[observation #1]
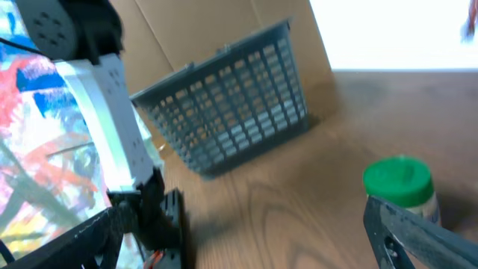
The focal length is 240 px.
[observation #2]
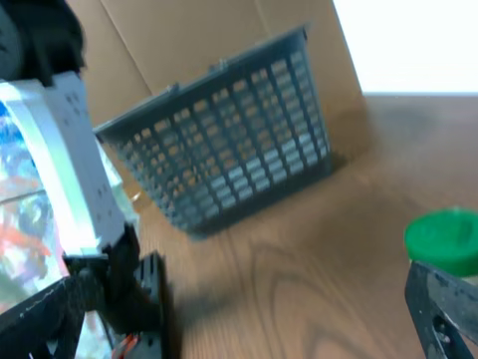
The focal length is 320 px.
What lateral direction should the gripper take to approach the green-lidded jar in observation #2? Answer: Right
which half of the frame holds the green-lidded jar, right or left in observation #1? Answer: Right
